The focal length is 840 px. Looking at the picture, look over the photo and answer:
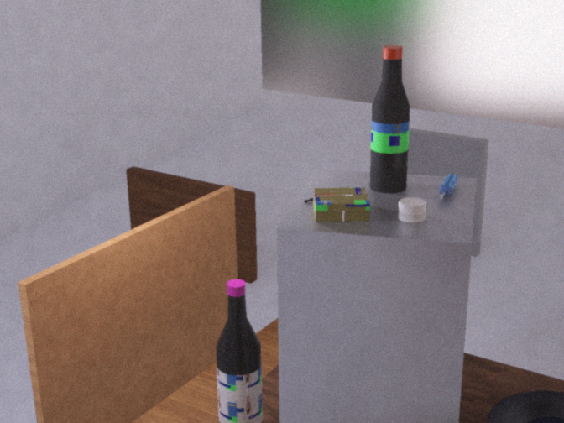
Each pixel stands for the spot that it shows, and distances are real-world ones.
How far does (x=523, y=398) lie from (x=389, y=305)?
47.6 cm

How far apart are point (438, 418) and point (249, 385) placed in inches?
12.50

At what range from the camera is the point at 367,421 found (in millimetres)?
1308

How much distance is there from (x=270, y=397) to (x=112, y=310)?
1.167 ft

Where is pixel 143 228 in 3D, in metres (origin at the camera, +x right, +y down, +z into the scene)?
(-0.280, 0.035, 1.690)

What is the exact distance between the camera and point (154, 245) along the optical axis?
67.93 inches

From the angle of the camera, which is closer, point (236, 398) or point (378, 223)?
point (378, 223)

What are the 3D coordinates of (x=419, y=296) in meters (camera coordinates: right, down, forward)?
(0.197, 0.122, 1.214)

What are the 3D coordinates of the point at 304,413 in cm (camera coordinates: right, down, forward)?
(3.5, 31.9, 133.1)

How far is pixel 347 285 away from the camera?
1.234 metres

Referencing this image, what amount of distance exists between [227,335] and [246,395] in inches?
4.36

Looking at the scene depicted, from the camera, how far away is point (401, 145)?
52.84 inches

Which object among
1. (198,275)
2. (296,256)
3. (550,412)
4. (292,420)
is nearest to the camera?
(296,256)

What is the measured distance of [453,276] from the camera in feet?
3.906

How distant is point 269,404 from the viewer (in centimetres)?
157.6

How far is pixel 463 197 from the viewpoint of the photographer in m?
1.343

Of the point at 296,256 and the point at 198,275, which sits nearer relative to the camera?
the point at 296,256

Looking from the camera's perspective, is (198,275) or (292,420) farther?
(198,275)

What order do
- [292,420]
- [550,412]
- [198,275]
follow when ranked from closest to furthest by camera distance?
[292,420] < [550,412] < [198,275]

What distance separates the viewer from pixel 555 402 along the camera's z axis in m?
1.548

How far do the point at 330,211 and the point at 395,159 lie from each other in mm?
171

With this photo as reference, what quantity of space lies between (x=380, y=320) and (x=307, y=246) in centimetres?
15.4

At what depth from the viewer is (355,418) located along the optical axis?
131.1 cm
